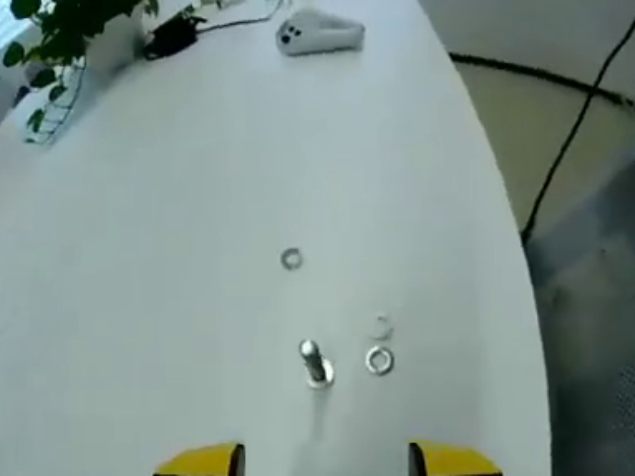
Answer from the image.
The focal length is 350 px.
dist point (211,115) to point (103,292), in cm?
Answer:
26.1 centimeters
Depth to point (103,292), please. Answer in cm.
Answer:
28.1 centimeters
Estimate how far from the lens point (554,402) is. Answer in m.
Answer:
0.204 meters
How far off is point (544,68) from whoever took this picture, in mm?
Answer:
1703 millimeters
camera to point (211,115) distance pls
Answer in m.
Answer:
0.425 meters
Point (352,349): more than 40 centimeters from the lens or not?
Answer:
no
